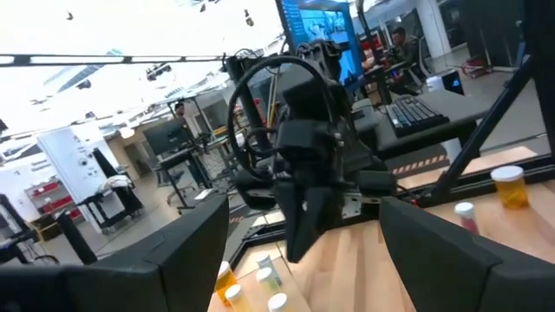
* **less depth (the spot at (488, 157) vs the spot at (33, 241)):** the spot at (488, 157)
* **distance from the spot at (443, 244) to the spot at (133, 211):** 5.83 m
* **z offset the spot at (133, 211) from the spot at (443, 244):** 5.06 m
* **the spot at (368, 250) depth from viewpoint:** 0.55 m
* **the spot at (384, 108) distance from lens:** 1.28 m
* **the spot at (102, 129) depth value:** 4.96 m
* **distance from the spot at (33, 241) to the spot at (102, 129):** 2.89 m
